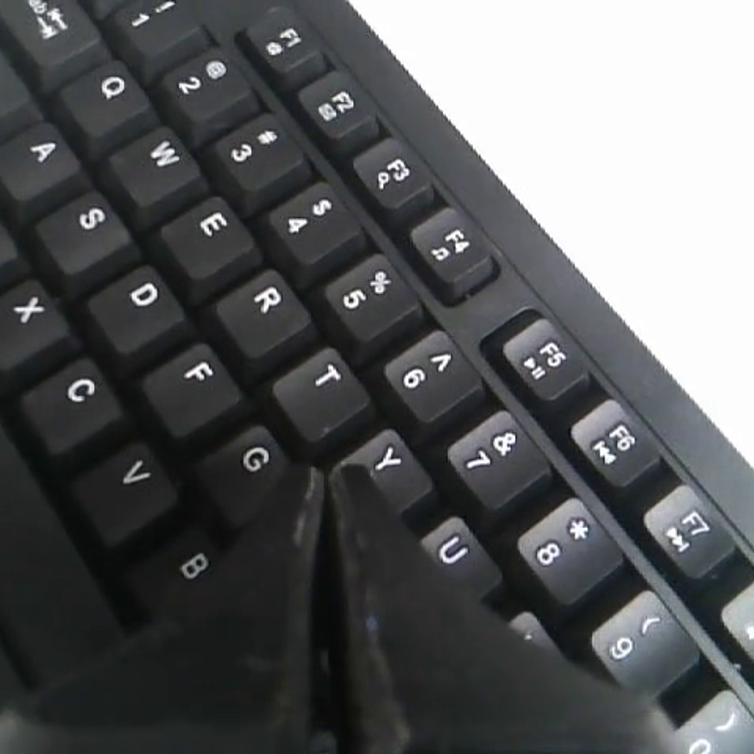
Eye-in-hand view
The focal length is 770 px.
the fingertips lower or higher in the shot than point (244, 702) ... higher
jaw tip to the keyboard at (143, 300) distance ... 2 inches
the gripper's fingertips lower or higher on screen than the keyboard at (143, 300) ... lower
